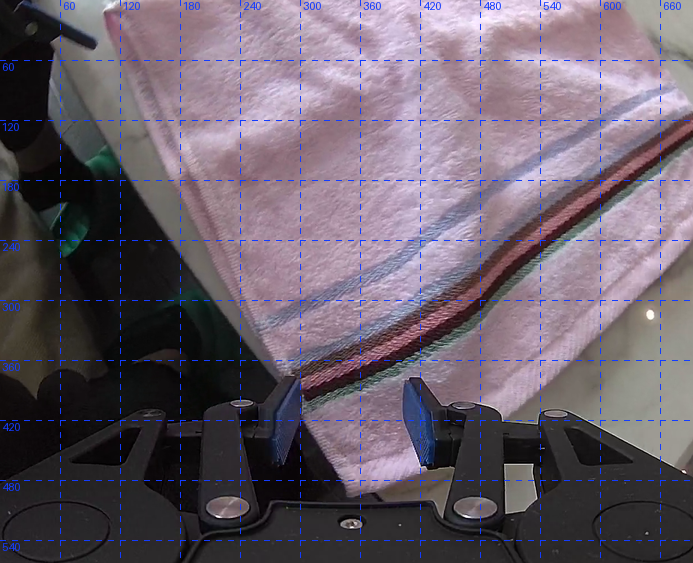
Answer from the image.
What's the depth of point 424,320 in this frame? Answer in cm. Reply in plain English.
Point 424,320 lies at roughly 17.2 centimeters from the camera.

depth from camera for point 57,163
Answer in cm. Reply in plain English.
From the lens, point 57,163 is about 48.7 centimeters away.

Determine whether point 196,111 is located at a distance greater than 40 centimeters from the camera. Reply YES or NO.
NO

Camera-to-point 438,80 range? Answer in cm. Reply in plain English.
In this image, the depth of point 438,80 is roughly 19.5 centimeters.

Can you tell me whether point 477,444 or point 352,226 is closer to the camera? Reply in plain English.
Between point 477,444 and point 352,226, the lens is nearest to point 477,444.

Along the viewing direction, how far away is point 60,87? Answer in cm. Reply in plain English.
The range from the camera to point 60,87 is 70.7 centimeters.

